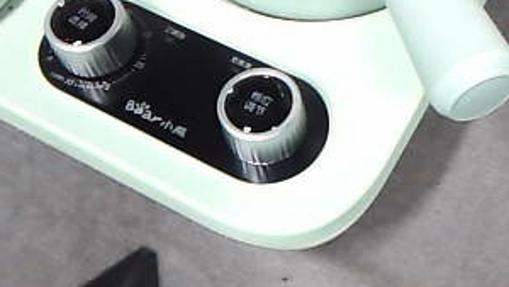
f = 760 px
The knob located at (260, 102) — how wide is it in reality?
The knob located at (260, 102) measures 3.2 cm across.
